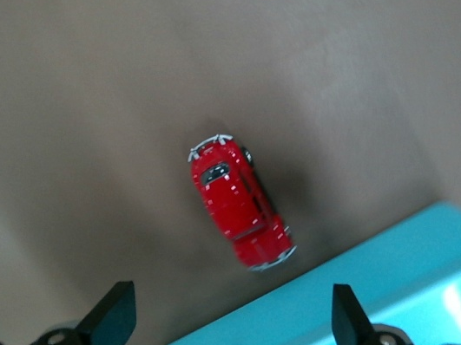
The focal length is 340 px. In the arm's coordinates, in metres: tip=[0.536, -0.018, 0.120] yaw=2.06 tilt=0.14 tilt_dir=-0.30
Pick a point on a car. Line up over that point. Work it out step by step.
Car: pixel (236, 201)
Where the gripper would land: (255, 224)
Error right in the image ≈ -0.014 m
Error up in the image ≈ 0.019 m
Image right, in the arm's axes = (cos(yaw), sin(yaw)) = (cos(2.06), sin(2.06)) = (-0.470, 0.883)
Image up, in the arm's axes = (-sin(yaw), cos(yaw)) = (-0.883, -0.470)
Move = error right × image right + error up × image up = -0.014 × (-0.470, 0.883) + 0.019 × (-0.883, -0.470) = (-0.010, -0.021) m
New position = tip + move = (0.536, -0.018) + (-0.010, -0.021) = (0.526, -0.039) m
Length of the move = √((-0.010)² + (-0.021)²) = 0.023 m
Lined up to begin with (within 0.02 m)? 0.023 ≥ 0.02, so no
